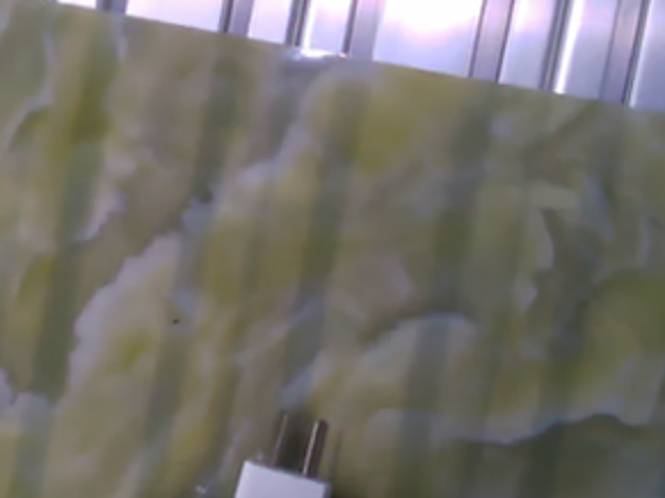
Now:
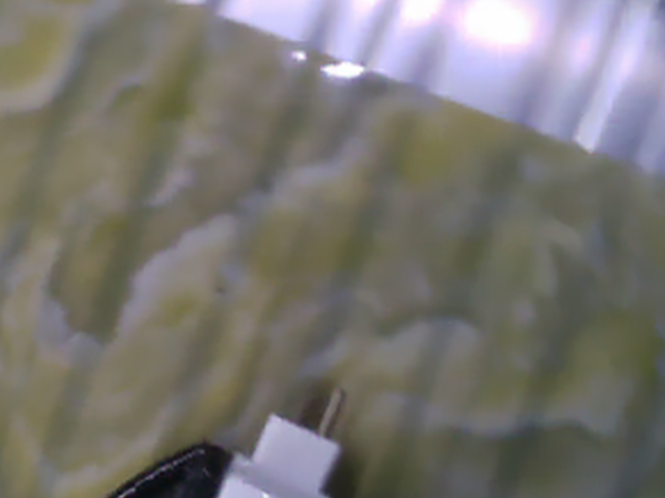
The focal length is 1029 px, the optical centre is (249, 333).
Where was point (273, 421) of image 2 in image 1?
[247, 469]
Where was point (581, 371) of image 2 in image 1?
[601, 353]
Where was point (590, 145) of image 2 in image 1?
[563, 88]
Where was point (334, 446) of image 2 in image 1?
[322, 486]
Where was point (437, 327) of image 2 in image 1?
[427, 326]
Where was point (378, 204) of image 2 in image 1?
[335, 197]
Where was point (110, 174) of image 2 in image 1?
[30, 211]
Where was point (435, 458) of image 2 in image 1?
[446, 477]
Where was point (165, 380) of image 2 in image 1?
[126, 433]
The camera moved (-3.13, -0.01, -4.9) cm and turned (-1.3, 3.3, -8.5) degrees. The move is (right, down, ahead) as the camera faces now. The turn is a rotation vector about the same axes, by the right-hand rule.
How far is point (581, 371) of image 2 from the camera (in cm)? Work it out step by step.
In image 1: (601, 353)
Lens distortion: small
Corrected for the turn = (601, 353) rotated by (1.3, -3.3, 8.5) degrees = (531, 376)
Disparity in x = 531 - 581 = -50 px
Pixels from centre = 531 - 249 = 282 px
Depth = (focal length × move right - pixels from centre × move ahead) / disparity = (1029 × (-3.13) - 282 × (-4.9)) / (-50) = (-3220.77 - (-1381.8)) / (-50) = -1838.97 / (-50) = 36.8 cm
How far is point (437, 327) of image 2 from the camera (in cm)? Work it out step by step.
In image 1: (427, 326)
Lens distortion: small
Corrected for the turn = (427, 326) rotated by (1.3, -3.3, 8.5) degrees = (368, 325)
Disparity in x = 368 - 437 = -69 px
Pixels from centre = 368 - 249 = 119 px
Depth = (focal length × move right - pixels from centre × move ahead) / disparity = (1029 × (-3.13) - 119 × (-4.9)) / (-69) = (-3220.77 - (-583.1)) / (-69) = -2637.67 / (-69) = 38.2 cm
